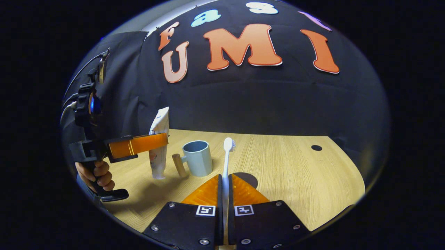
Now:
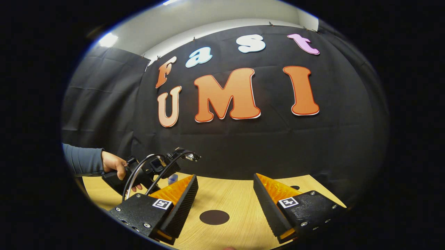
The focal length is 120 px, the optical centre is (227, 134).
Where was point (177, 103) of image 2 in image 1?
[184, 57]
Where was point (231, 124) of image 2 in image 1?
[249, 71]
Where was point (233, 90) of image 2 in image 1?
[249, 40]
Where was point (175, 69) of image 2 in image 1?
[178, 30]
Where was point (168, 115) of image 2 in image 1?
[175, 70]
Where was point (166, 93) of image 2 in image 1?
[171, 51]
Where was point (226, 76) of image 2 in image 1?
[240, 29]
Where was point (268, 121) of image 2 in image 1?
[290, 70]
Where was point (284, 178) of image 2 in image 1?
[305, 136]
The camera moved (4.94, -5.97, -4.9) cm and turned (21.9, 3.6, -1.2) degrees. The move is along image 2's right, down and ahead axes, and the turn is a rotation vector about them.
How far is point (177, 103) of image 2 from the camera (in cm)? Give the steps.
Same point in image 1: (184, 57)
Lens distortion: too large to triangulate
Depth ≈ 68.6 cm
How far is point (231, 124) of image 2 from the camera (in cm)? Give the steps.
Same point in image 1: (249, 71)
Lens distortion: too large to triangulate
Depth ≈ 54.9 cm
